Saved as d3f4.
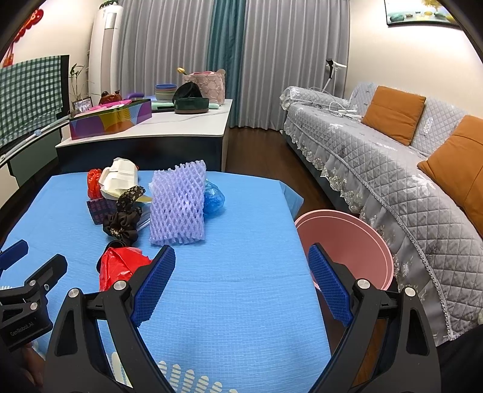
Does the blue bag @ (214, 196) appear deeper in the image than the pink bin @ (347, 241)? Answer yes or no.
No
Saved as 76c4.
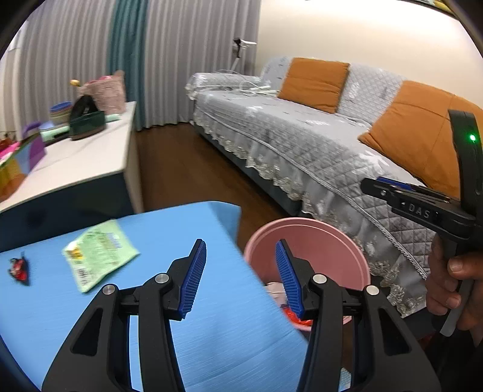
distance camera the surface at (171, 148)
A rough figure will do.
1384mm
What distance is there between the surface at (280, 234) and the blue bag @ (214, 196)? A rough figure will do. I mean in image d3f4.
129mm
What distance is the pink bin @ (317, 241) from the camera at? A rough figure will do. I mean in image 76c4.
405mm
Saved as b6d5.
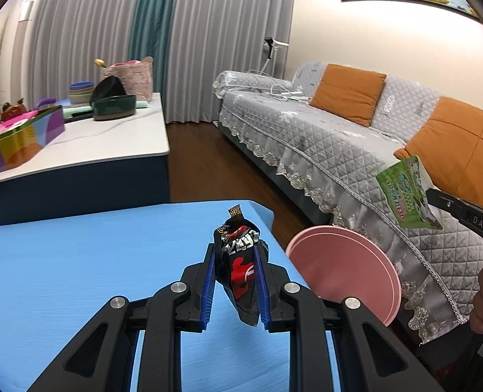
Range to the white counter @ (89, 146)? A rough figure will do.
284mm
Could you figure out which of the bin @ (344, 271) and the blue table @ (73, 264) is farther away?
The bin
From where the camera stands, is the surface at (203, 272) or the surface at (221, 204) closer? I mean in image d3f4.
The surface at (203, 272)
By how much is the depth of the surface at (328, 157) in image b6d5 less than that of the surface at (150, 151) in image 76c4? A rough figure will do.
674mm
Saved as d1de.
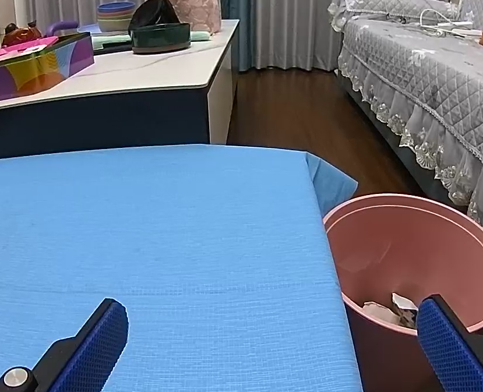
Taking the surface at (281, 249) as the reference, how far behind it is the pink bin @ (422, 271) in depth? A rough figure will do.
149mm
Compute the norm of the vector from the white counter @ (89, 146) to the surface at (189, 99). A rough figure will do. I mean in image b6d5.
1892mm
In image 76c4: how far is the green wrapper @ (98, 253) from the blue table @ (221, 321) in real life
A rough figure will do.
207mm
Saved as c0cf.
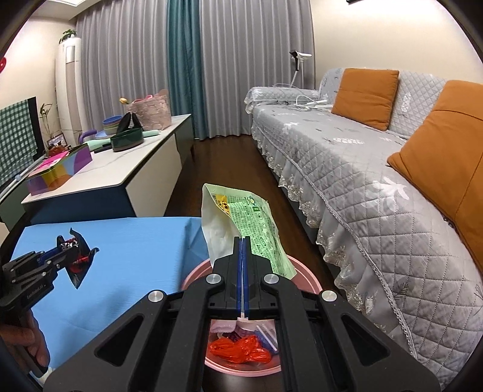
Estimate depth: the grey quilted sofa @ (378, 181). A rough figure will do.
305mm
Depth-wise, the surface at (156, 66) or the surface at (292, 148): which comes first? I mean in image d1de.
The surface at (156, 66)
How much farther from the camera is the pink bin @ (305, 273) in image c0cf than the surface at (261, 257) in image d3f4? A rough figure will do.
52mm
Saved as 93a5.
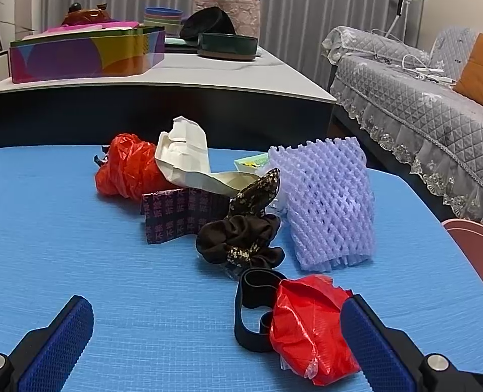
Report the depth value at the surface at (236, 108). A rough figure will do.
428mm
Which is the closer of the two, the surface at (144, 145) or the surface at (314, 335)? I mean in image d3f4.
The surface at (314, 335)
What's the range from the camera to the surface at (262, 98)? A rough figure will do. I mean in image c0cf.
1462mm
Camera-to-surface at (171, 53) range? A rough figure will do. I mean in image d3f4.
1585mm
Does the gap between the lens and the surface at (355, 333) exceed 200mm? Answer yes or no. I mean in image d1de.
Yes
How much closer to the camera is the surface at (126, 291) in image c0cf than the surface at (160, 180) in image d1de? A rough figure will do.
229mm
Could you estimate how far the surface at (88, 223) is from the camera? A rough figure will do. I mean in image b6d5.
258mm
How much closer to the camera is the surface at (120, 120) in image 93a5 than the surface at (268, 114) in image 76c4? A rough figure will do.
290mm
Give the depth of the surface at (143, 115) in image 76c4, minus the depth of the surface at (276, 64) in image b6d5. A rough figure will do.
-260mm
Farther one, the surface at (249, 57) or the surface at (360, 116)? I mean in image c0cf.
The surface at (249, 57)
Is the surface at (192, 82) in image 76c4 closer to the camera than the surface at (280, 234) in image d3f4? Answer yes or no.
No
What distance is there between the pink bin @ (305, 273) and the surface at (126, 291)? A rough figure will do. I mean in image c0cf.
321mm
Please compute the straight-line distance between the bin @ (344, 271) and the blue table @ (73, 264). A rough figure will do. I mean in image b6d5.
538mm
